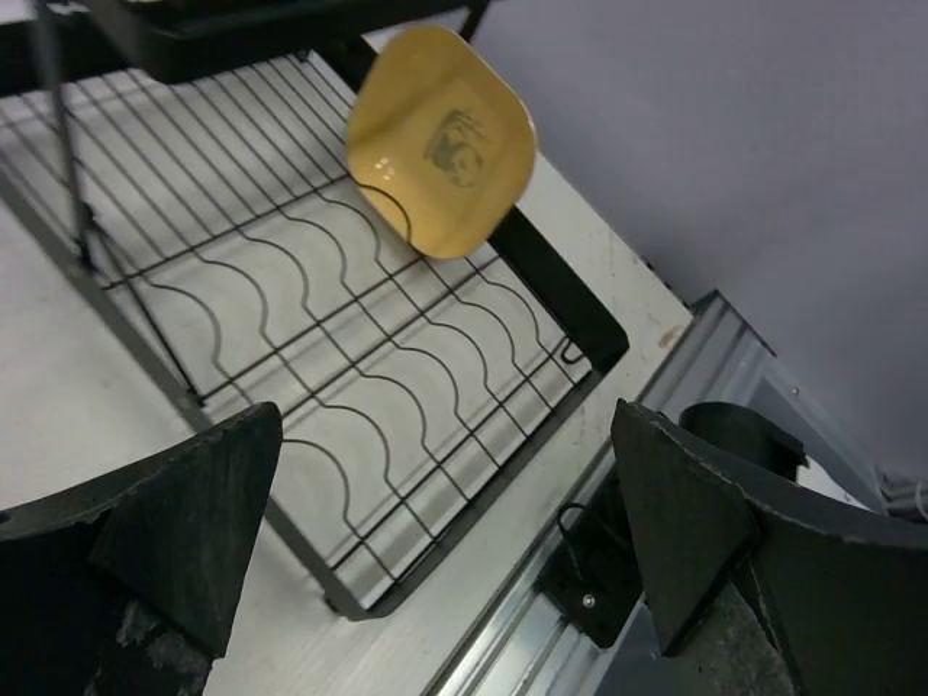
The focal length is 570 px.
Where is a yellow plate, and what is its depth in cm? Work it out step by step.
Position in the image: (440, 138)
Edge pixels: (369, 72), (504, 214)
Size in pixels = √((504 − 369)² + (214 − 72)²) = 196 px
Actual size ≈ 13.9 cm
Distance from the camera = focal length × actual size / size in pixels = 570 × 13.9 / 196 = 40.4 cm
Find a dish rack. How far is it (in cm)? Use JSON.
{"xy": [197, 206], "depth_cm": 39.9}
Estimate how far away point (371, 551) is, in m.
0.344
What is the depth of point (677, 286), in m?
0.641
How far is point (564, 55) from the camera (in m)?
0.582
